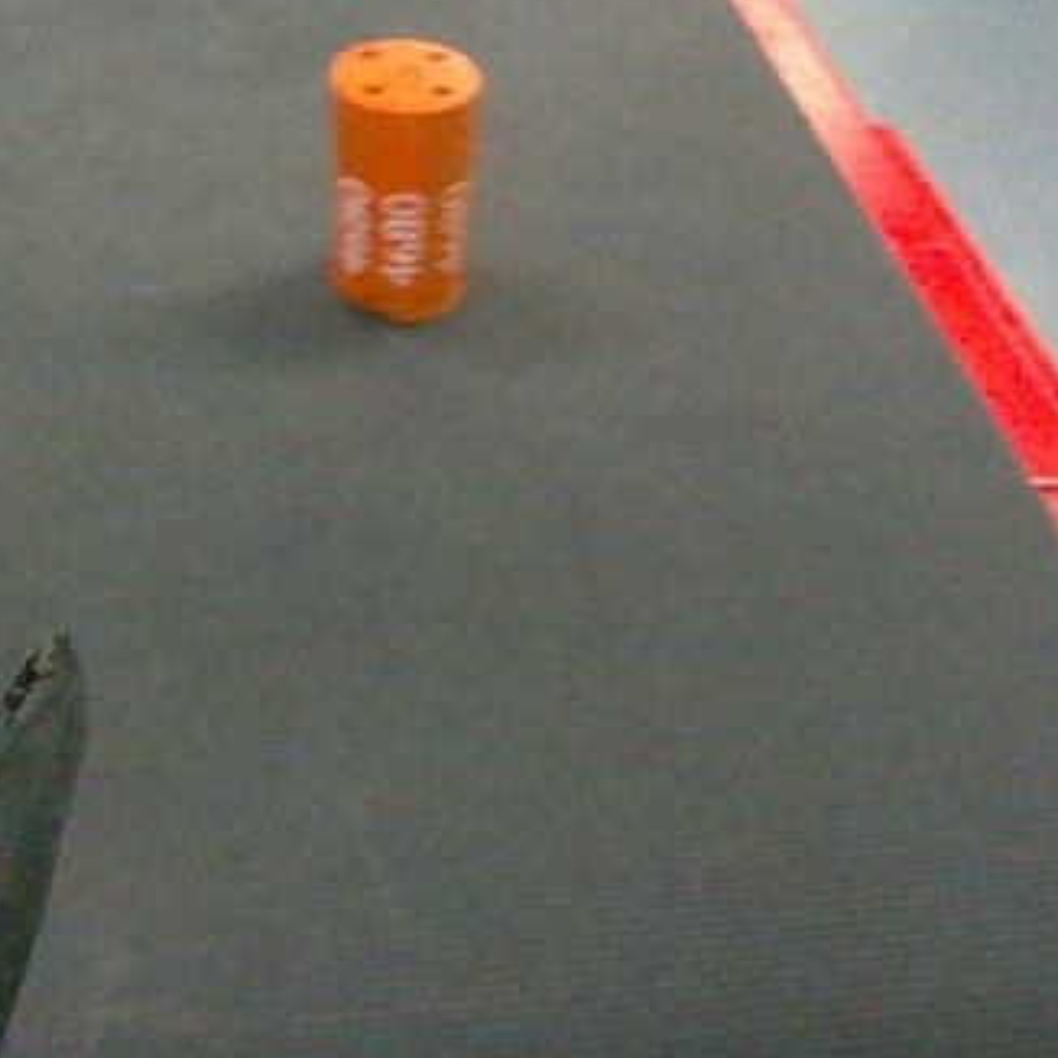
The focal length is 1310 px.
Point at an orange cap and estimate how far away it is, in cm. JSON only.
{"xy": [397, 176], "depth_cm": 39.7}
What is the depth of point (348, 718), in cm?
31.6
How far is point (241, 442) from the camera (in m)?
0.384
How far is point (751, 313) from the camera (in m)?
0.457
